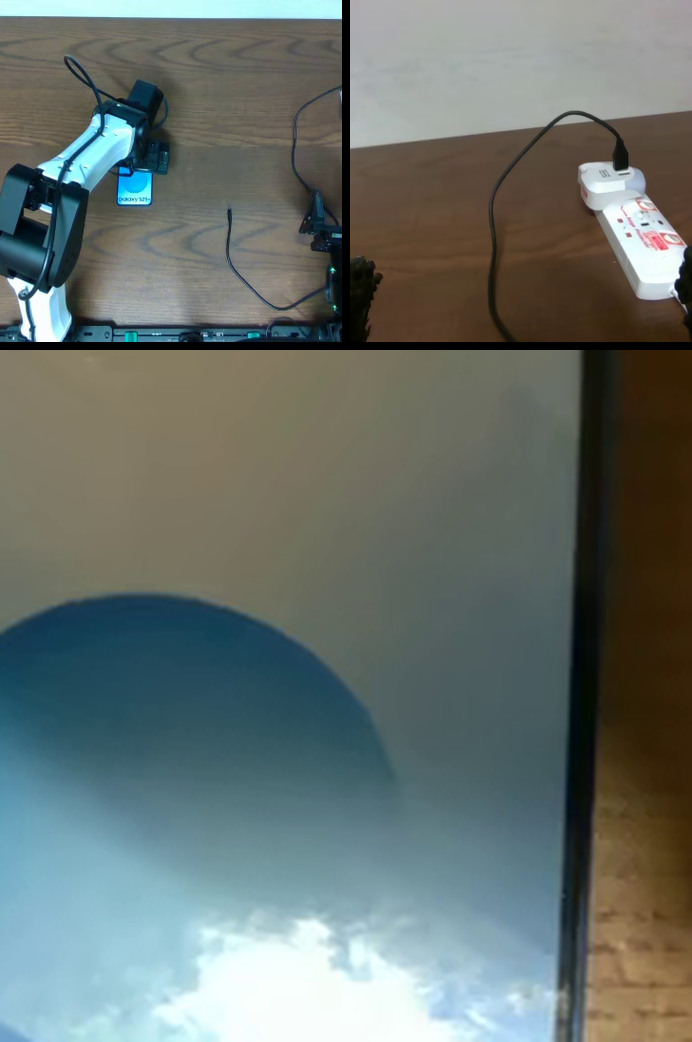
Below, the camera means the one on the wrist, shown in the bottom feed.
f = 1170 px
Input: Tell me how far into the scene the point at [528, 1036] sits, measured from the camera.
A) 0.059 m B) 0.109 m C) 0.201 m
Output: B
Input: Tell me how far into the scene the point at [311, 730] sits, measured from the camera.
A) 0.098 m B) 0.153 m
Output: A
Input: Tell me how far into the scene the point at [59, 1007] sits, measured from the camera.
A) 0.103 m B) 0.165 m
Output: A
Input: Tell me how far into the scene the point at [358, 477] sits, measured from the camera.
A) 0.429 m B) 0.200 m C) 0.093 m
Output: C
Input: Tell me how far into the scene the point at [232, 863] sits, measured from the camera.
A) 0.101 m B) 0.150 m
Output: A
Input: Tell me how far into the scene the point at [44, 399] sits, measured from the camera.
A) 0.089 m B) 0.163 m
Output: A
